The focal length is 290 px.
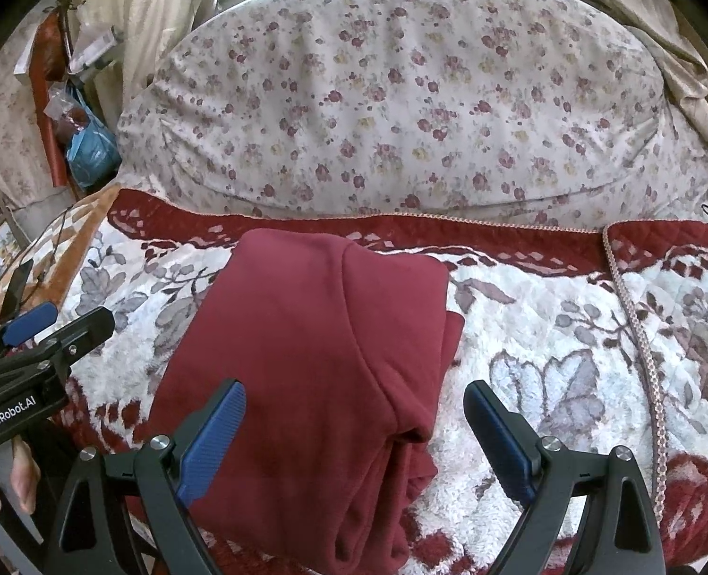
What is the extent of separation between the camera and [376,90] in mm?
418

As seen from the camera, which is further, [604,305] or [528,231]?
[528,231]

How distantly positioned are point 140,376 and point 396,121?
0.513m

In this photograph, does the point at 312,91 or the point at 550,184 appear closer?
the point at 550,184

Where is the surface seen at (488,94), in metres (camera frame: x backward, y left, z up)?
(-0.382, -0.231, 0.338)

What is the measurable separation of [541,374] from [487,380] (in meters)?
0.053

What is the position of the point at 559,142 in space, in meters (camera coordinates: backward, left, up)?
(-0.358, -0.350, 0.253)

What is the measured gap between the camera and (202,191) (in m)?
0.551

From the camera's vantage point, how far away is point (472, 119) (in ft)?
1.305

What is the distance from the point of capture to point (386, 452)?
13.5 centimetres

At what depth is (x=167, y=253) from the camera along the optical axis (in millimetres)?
470

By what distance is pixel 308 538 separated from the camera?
0.327ft

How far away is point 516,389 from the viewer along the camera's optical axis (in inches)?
7.78

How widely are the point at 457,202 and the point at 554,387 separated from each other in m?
0.324

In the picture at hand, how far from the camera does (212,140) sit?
0.529m

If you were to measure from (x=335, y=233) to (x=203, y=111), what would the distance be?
0.467m

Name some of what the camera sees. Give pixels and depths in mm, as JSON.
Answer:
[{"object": "folded maroon garment", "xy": [312, 353], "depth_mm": 168}, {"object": "floral plush blanket", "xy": [572, 353], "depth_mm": 211}]

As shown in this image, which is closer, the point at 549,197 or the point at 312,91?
the point at 549,197
